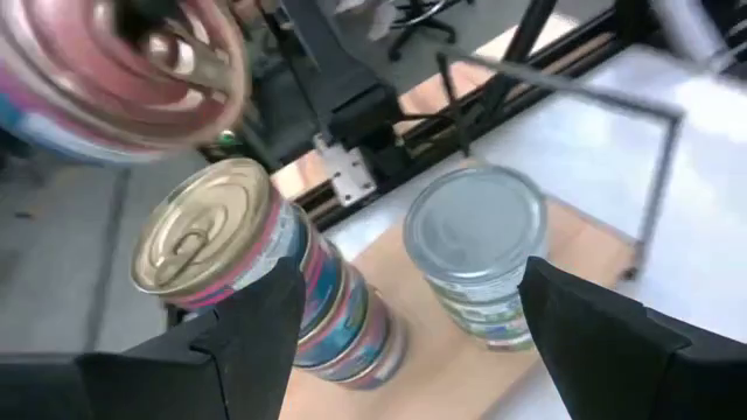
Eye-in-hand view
Side of the gold pull-tab lid at <201, 235> with respect to the end effector: left or right?
A: left
B: right
A
I want to know the distance between the gripper fingertips and the plain silver lid at <477, 225>.
A: 6 cm
B: 12 cm
B
How far ahead of the fingertips, in the direction they point, is the gold pull-tab lid at <201, 235>?
A: 11 cm
B: 19 cm
C: 6 cm
D: 3 cm
C
